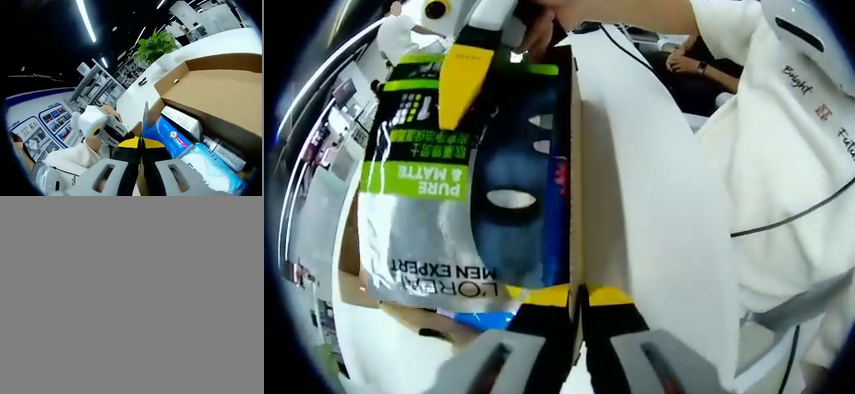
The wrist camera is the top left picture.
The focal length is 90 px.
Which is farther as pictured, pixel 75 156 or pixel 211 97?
pixel 75 156

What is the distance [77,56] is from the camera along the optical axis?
2050 millimetres

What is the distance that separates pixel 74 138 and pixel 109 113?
177.6 cm

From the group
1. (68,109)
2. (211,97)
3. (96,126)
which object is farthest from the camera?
(68,109)

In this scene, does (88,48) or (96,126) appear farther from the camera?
(88,48)

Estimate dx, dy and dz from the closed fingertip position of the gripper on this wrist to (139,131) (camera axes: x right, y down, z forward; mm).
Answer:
(-9, 35, 110)

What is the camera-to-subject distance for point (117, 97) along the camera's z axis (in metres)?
2.427

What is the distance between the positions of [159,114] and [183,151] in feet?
0.453

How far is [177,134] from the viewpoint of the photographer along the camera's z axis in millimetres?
151

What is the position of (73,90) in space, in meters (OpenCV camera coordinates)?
(-2.533, -0.357, 2.675)

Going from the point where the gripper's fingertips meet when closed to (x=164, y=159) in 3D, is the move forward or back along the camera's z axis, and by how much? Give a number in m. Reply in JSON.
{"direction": "back", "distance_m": 0.070}

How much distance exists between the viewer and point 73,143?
1149 mm

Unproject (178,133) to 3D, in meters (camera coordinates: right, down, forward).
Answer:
(0.080, 0.069, 0.152)

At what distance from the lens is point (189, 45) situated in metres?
0.703

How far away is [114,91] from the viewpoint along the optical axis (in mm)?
2399

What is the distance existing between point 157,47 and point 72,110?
8.137 feet

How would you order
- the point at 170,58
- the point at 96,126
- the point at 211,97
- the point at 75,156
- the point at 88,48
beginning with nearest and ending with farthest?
1. the point at 211,97
2. the point at 96,126
3. the point at 75,156
4. the point at 170,58
5. the point at 88,48

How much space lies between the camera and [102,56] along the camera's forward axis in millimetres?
3461

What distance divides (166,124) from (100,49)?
12.461 ft

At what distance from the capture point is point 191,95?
0.502ft

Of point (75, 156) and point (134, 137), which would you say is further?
point (75, 156)

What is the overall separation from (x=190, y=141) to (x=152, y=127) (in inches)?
4.67

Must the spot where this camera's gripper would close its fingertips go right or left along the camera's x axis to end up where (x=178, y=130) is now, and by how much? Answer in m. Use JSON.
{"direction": "right", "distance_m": 0.072}

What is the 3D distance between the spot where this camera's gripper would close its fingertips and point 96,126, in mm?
105

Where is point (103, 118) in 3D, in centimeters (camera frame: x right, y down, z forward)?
(-7.7, 4.1, 18.0)

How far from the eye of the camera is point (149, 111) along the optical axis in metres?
0.240

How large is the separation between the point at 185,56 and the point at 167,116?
2.083ft
